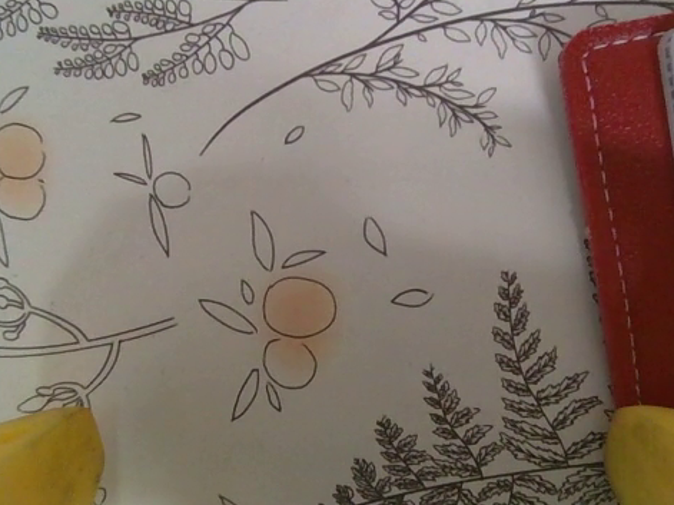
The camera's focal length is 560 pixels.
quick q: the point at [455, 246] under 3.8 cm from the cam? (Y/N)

N.

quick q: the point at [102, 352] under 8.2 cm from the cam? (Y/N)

N.

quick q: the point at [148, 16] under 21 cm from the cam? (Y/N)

Y.

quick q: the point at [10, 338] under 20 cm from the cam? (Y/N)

Y.

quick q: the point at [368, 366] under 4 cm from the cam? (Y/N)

N.

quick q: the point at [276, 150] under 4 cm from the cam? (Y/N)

N.

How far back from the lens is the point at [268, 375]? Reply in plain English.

Looks like 10.0 cm.

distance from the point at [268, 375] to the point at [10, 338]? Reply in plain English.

About 4.8 cm apart.

